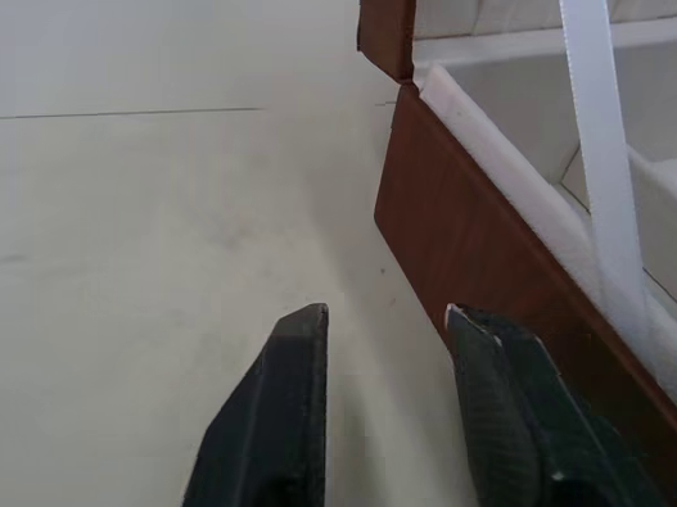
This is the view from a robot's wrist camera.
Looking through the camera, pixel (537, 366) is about 72 millimetres away.
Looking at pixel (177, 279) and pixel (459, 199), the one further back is pixel (177, 279).
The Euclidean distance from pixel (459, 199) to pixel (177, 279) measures 89 millimetres.
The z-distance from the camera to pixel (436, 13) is 141 millimetres.
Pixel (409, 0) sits 130 millimetres from the camera.
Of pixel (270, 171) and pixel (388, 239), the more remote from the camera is pixel (270, 171).
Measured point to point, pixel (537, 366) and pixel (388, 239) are 88 millimetres apart.
